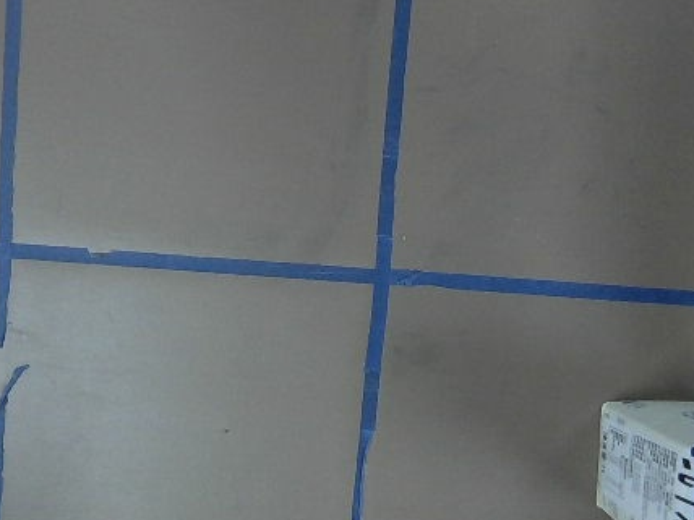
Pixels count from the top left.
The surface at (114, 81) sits 47.3 centimeters from the camera.
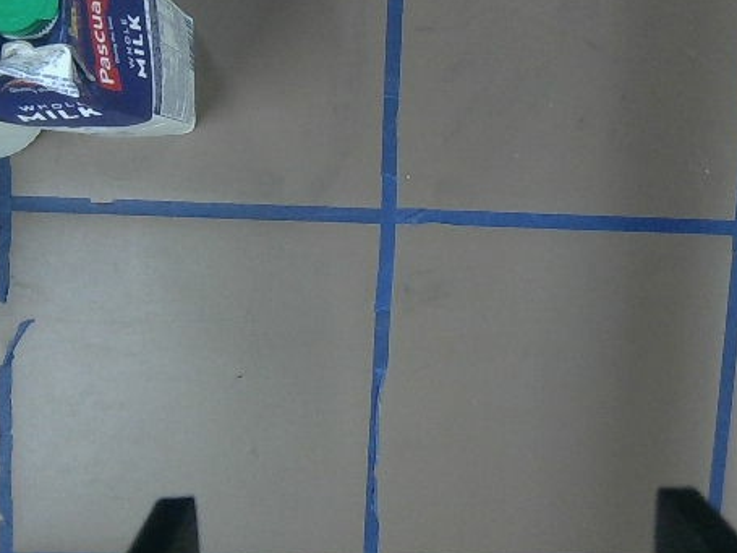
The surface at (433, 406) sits 51.4 centimeters from the camera.
